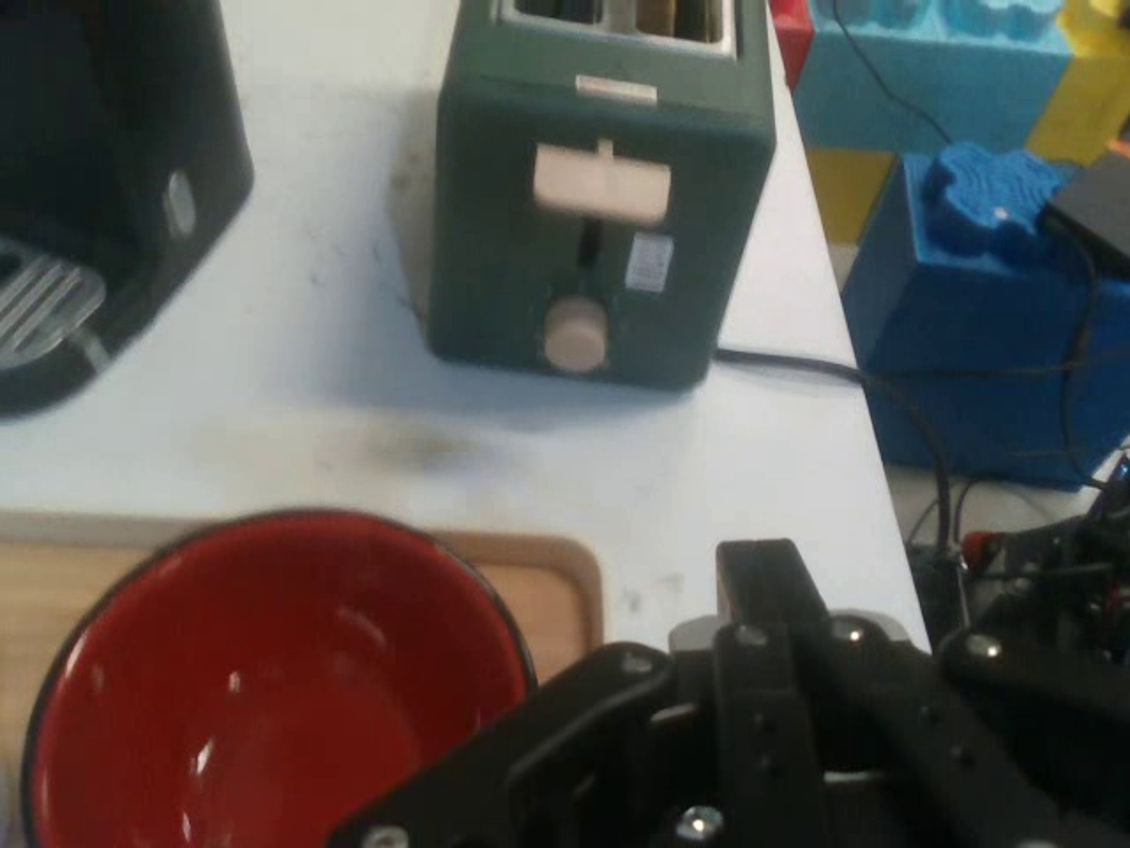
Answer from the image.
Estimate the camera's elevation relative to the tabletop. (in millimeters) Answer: 396
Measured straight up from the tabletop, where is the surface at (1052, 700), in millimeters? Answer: 283
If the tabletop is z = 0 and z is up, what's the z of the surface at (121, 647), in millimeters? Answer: 60
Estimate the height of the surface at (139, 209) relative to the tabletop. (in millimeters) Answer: 55
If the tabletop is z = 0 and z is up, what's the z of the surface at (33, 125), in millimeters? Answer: 82
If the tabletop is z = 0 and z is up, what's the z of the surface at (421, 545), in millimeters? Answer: 65
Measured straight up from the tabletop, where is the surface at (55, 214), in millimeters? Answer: 34
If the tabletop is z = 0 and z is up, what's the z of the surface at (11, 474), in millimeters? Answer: 0
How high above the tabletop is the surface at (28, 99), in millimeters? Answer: 96
